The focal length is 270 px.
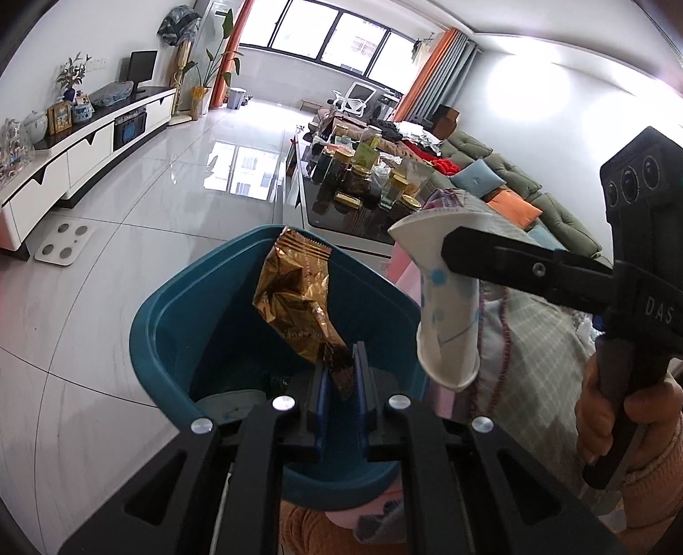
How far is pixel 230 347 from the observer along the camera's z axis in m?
0.29

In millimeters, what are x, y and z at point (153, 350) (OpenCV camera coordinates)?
(-107, 41, 122)

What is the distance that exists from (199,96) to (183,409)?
3.15 m

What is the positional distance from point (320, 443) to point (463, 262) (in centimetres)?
8.6

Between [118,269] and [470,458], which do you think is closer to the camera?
[470,458]

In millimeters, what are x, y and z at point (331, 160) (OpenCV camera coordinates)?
(-42, -465, 999)

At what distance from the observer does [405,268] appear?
19.43 inches

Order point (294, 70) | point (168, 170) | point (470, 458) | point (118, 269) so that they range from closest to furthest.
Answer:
point (470, 458), point (118, 269), point (168, 170), point (294, 70)

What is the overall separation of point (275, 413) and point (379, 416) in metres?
0.03

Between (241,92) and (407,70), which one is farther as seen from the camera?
(407,70)

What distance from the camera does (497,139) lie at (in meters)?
2.32

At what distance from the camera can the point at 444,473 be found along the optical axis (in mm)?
46

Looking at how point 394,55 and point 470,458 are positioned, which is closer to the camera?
point 470,458

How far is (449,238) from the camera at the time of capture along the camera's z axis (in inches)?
4.20

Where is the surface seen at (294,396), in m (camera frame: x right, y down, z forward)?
(-0.016, 0.041, 0.085)

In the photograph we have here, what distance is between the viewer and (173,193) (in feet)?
4.19

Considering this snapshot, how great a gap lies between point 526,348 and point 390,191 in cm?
96.3

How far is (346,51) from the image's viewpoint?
11.157ft

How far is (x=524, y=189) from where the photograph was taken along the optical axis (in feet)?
5.87

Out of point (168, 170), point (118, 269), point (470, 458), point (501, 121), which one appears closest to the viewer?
point (470, 458)

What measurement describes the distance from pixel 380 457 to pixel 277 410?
33 mm

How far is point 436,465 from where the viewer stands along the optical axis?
4.9 centimetres

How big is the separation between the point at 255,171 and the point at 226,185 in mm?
344
